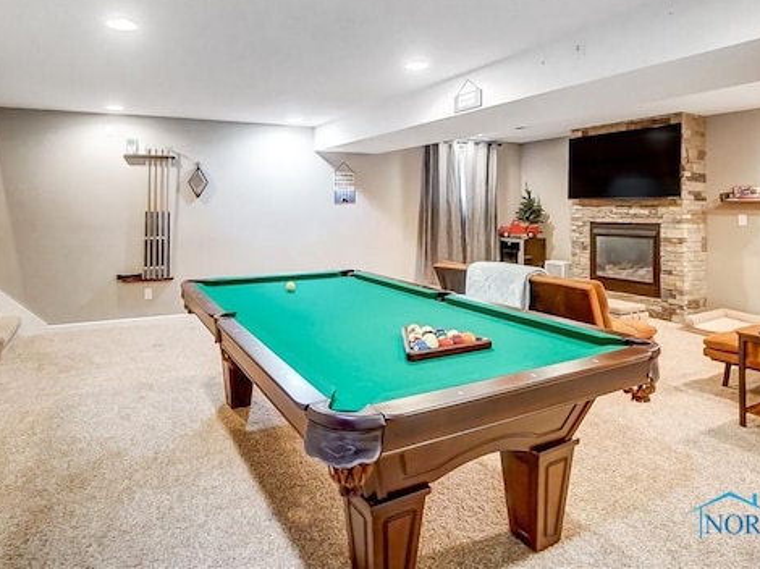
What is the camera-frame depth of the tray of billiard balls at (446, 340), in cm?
192.6
